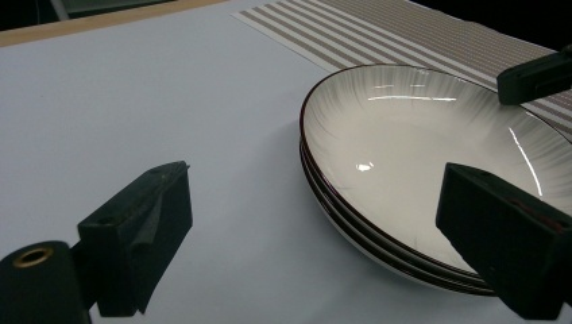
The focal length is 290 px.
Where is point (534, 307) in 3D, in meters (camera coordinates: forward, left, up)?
(0.064, -0.054, -0.032)

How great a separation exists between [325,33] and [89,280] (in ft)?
1.299

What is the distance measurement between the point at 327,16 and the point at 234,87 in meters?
0.226

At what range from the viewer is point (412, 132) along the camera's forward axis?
24.6 centimetres

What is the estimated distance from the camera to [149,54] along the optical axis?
319mm

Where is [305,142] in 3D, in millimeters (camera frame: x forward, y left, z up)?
(175, -12, 12)

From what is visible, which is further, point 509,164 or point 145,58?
point 145,58

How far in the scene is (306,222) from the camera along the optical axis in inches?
7.54

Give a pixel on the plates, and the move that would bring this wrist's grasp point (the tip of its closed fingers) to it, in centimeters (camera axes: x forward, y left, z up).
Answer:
[378,135], offset (12.4, -6.5, 2.9)

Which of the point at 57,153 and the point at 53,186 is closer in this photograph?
the point at 53,186

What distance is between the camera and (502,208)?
0.069 metres

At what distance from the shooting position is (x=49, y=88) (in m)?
0.263

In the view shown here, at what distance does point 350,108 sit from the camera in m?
0.239

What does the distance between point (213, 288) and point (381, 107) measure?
191 millimetres

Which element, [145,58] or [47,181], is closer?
[47,181]

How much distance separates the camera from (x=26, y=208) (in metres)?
0.179

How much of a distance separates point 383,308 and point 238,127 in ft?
0.558

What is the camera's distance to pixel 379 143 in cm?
23.4
